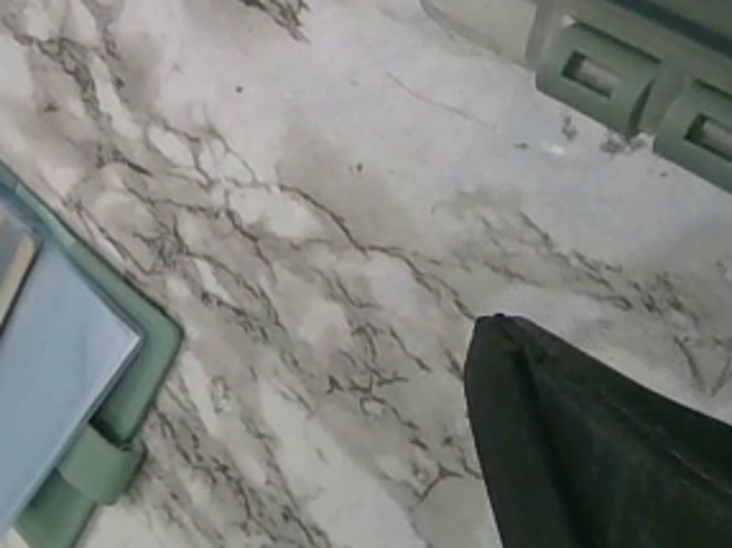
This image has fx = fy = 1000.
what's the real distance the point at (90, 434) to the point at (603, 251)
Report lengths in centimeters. roughly 17.6 centimeters
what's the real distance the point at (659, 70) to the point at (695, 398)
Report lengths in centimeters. roughly 13.0 centimeters
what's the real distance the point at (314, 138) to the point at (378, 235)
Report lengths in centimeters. roughly 3.7 centimeters
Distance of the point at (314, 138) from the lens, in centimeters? Depth: 30.4 centimeters.
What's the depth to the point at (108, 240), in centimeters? 34.7 centimeters or so.
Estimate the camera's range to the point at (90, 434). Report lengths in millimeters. The depth is 330 millimeters.
